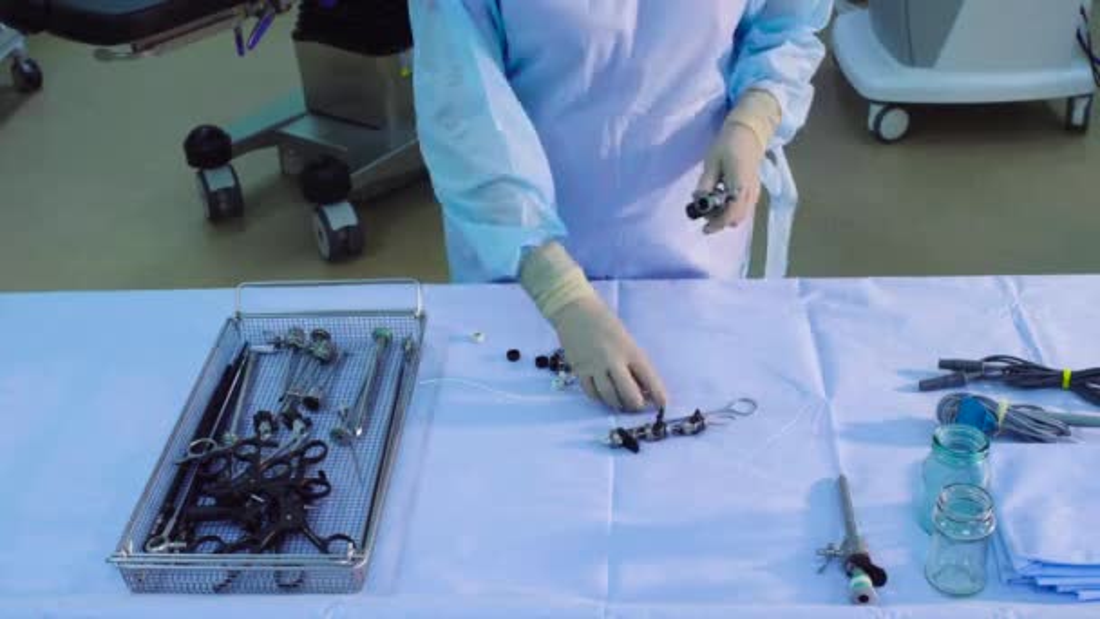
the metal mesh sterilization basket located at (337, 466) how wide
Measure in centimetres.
23.7 centimetres.

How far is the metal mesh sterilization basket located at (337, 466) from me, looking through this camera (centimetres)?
181.0 centimetres.

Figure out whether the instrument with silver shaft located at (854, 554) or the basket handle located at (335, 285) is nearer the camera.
The instrument with silver shaft.

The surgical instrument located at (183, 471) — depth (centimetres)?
178.2 centimetres.

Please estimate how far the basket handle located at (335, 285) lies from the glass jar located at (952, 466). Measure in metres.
0.848 metres.

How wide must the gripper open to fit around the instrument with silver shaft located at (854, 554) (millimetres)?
52 millimetres.

